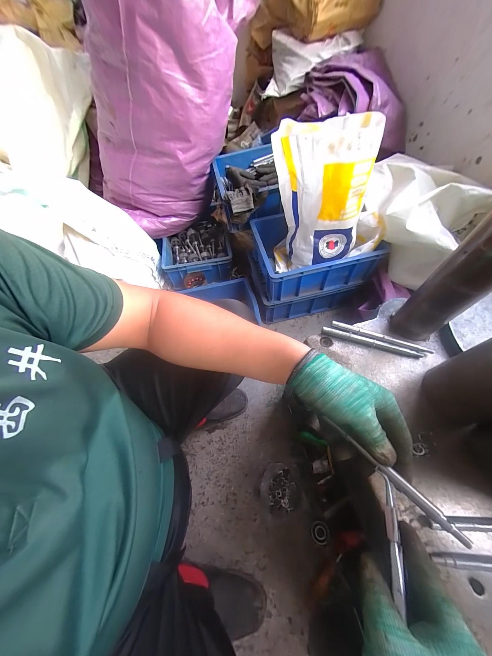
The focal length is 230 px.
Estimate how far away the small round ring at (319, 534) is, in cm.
60.2
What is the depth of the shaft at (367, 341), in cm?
39.2
